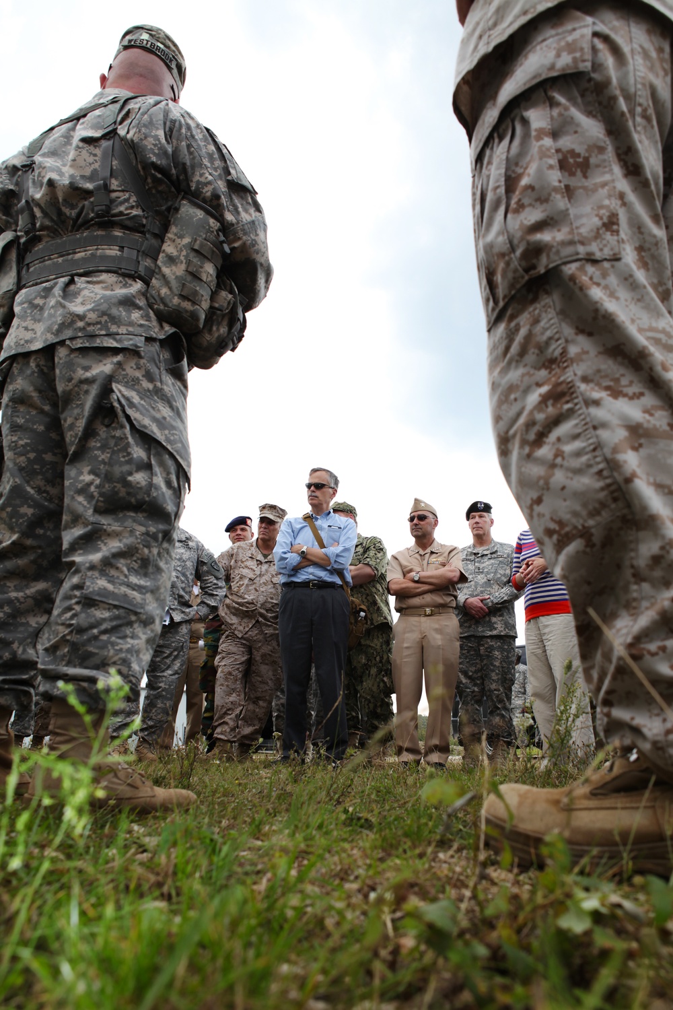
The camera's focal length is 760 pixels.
- Euclidean distance point [108, 407] to the black dress trousers at [325, 650]: 2.42 metres
- Euclidean distance point [663, 738] to point [567, 810]: 0.26 metres
- distance camera to the black dress trousers at [325, 650]: 4.33 metres
- more distant: point [31, 388] or point [663, 738]: point [31, 388]
